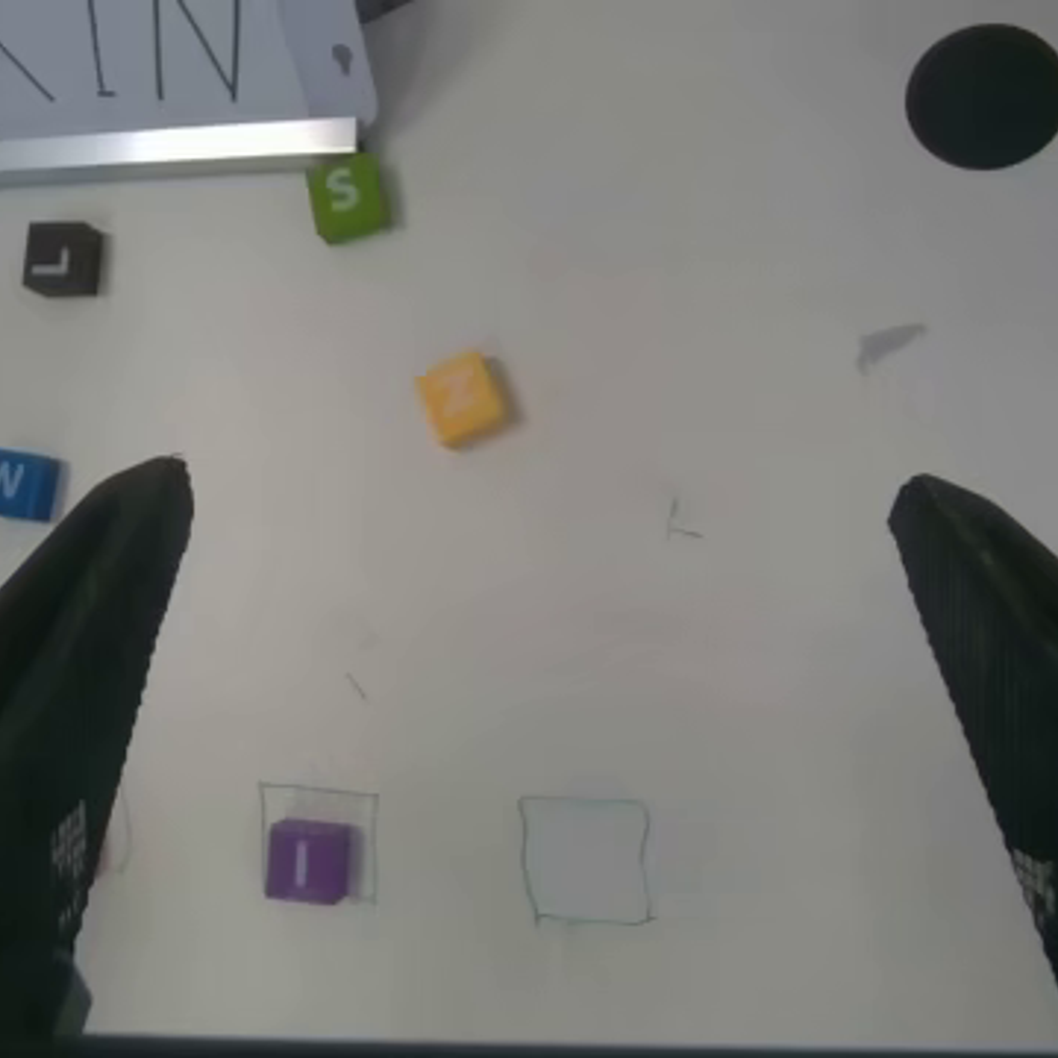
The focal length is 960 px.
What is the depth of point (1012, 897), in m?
0.345
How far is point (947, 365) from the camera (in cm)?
36.4
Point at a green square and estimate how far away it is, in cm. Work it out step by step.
Pixel: (345, 180)
Opposite edges: (340, 163), (355, 235)
Size in the image = √((355 − 340)² + (235 − 163)²) = 74 px
Real size ≈ 3.1 cm
Distance = focal length × real size ÷ size in the image = 960 × 3.1 ÷ 74 = 40.2 cm
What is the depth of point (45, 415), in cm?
43.7
